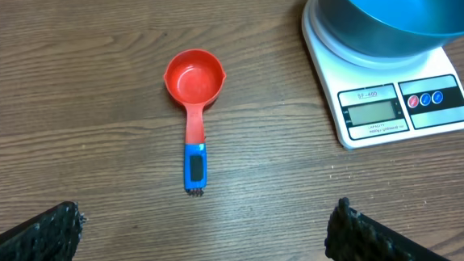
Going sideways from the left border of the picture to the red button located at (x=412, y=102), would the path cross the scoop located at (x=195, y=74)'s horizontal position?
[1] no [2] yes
[2] yes
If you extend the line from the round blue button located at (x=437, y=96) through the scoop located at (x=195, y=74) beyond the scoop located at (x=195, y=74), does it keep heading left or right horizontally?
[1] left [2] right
[1] left
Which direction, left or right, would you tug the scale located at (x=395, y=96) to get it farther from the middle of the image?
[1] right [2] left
[1] right
